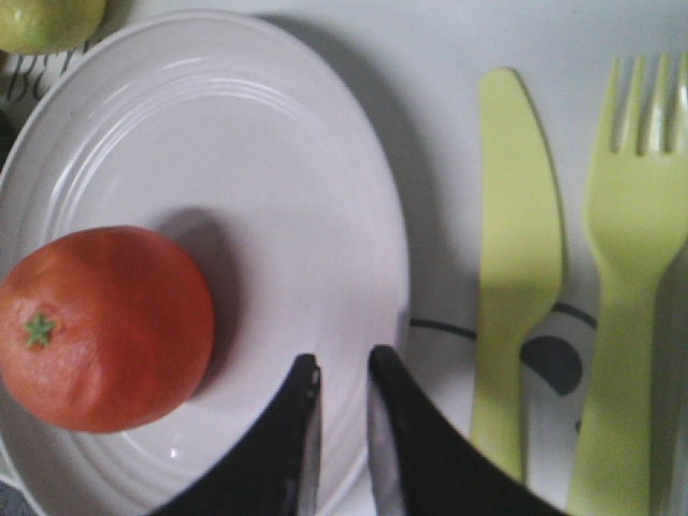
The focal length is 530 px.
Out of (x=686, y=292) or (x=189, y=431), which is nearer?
(x=686, y=292)

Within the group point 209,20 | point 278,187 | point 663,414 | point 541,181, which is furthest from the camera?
point 209,20

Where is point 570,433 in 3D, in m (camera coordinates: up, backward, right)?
(-0.050, -0.142, 0.061)

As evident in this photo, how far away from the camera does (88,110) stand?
9.55 inches

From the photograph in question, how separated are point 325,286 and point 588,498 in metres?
0.098

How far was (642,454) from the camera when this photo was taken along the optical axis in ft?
0.429

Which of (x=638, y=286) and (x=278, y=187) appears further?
(x=278, y=187)

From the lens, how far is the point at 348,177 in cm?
18.5

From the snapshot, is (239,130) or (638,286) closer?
(638,286)

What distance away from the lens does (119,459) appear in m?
0.215

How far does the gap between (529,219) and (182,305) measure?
0.110 m

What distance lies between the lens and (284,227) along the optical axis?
0.195 meters

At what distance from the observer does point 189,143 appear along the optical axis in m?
0.221

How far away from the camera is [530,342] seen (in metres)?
0.150

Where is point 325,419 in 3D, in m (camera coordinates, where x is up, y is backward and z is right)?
(-0.059, -0.179, -0.005)

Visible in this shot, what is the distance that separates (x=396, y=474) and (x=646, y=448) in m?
0.092

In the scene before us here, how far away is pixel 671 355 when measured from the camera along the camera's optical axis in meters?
0.132

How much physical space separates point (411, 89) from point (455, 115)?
0.060 ft

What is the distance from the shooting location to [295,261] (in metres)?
0.191

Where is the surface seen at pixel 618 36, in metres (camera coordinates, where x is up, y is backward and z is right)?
(0.057, -0.146, 0.076)

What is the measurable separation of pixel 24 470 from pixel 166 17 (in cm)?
19.1

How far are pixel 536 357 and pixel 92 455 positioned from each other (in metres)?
0.177

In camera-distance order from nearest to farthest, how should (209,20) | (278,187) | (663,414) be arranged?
(663,414) → (278,187) → (209,20)
